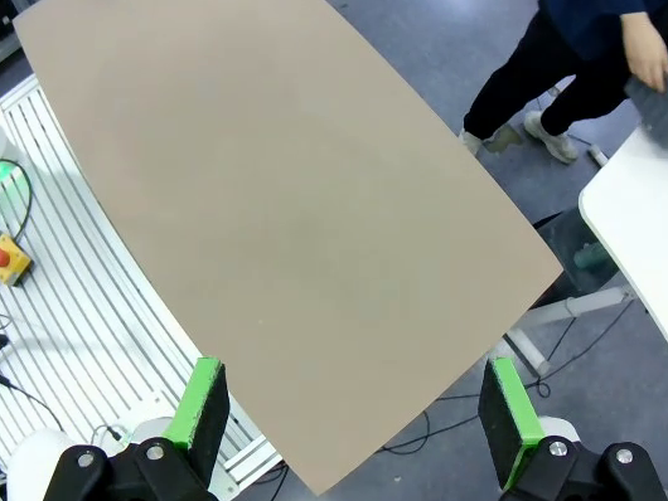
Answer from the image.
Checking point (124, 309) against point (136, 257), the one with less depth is point (136, 257).
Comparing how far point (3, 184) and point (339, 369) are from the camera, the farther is point (3, 184).
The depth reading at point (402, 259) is 0.757 m.
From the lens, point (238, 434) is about 0.781 m away.
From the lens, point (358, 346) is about 0.712 m away.
